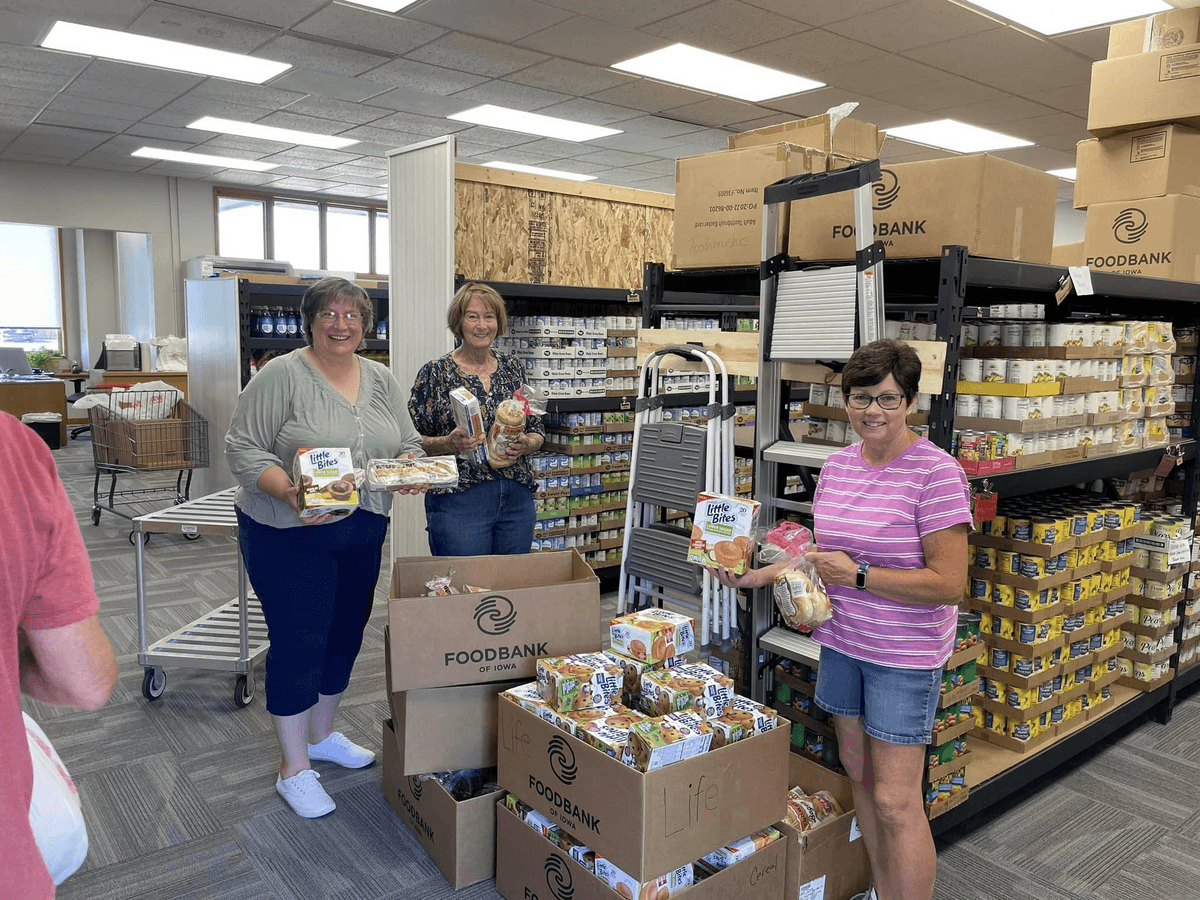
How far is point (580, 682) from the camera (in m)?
2.21
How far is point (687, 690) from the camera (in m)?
2.16
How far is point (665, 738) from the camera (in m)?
1.92
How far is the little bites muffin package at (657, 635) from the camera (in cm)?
235.7
